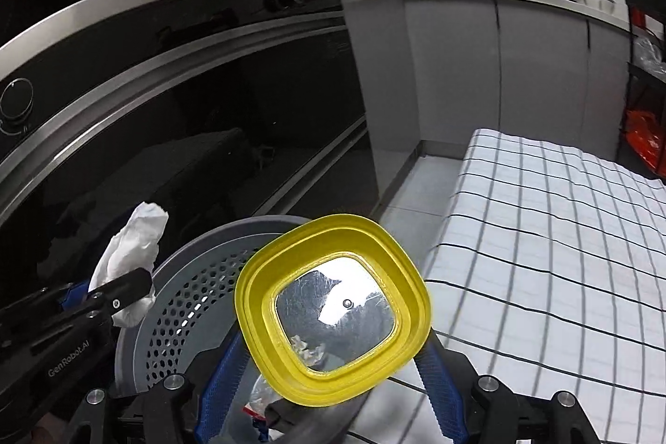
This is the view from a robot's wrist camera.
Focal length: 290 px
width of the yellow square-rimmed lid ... 7 cm
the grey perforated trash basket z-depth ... 34 cm
